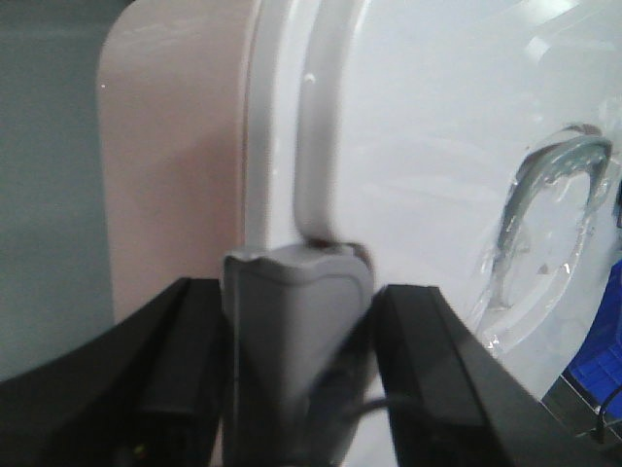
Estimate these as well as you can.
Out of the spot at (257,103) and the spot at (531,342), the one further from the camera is the spot at (531,342).
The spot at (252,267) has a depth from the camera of four inches.
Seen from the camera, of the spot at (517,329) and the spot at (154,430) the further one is the spot at (517,329).
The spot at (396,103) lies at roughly four inches from the camera.
